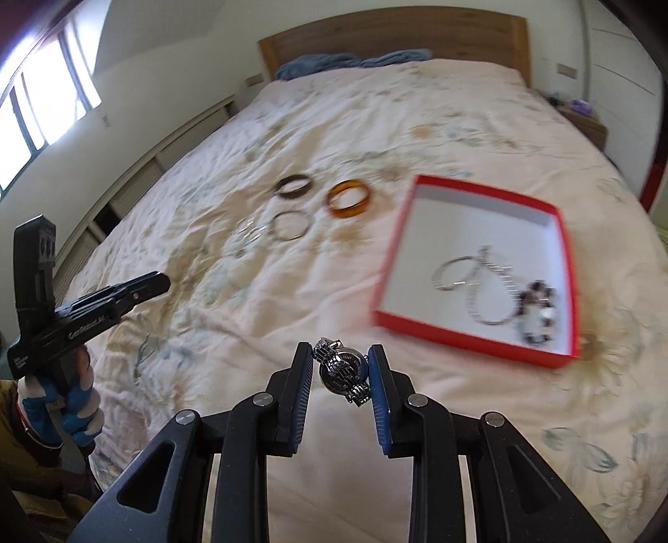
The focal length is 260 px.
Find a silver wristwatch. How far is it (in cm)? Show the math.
Location: (342, 371)
Edge pixels: (330, 392), (355, 349)
Apparent span = sqrt((355 - 330)^2 + (392 - 349)^2) = 50 px
Real span ≈ 2.4 cm
Depth = focal length * real span / apparent span = 260 * 2.4 / 50 = 12.5 cm
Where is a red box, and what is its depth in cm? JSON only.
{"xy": [560, 250], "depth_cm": 22.3}
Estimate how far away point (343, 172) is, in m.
0.426
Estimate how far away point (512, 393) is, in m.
0.177
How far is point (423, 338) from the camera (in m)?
0.224
